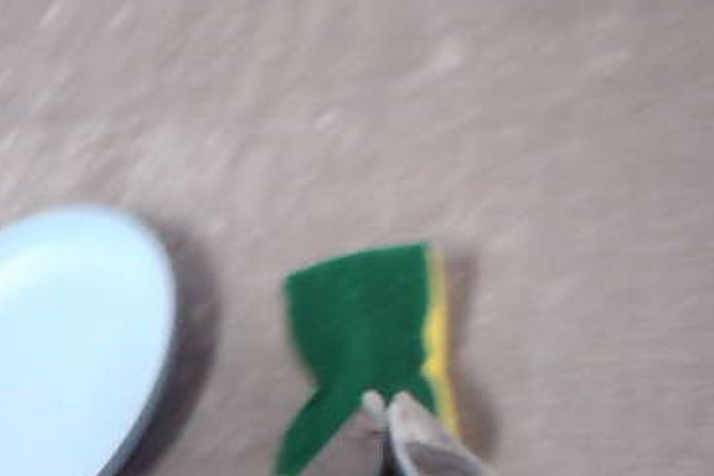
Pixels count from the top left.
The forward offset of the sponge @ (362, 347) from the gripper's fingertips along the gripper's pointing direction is 0.190 meters.
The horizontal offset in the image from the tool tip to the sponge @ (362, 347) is 0.010 meters to the left.
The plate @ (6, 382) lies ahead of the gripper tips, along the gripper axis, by 0.280 meters.
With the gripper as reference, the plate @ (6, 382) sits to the left.
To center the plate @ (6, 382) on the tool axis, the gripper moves 0.195 meters to the left and 0.151 meters down.
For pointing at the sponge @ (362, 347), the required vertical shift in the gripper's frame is down.
